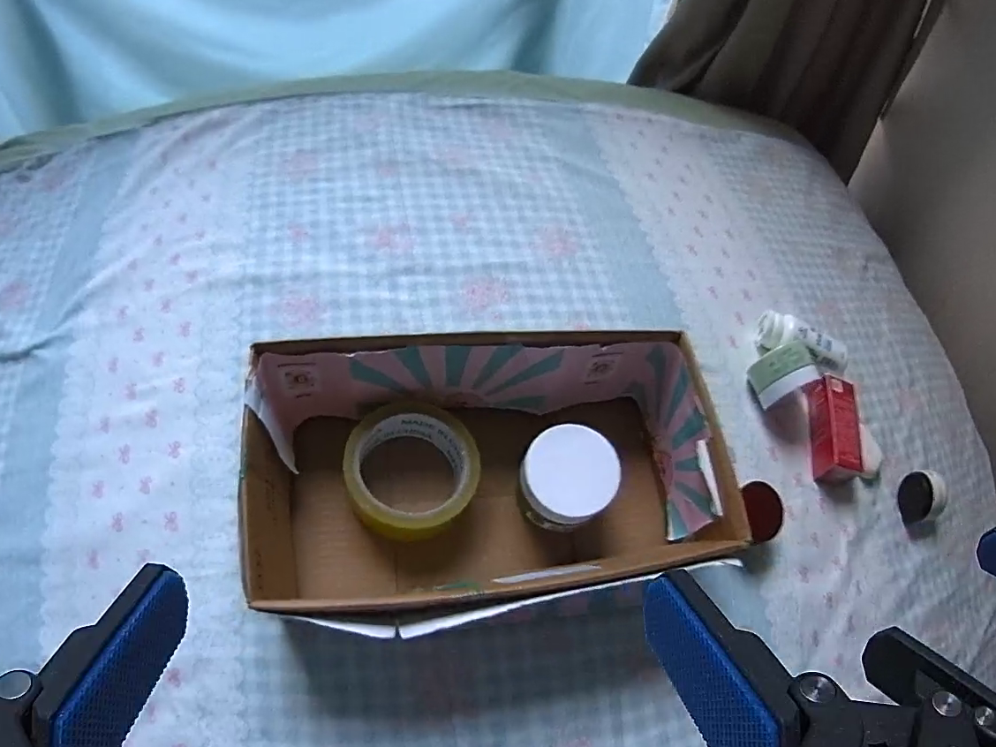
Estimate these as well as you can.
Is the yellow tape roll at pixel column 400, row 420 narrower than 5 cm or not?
nope
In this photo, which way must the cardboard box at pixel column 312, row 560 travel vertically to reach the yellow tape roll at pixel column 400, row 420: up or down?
up
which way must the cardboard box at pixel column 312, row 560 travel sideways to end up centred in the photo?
right
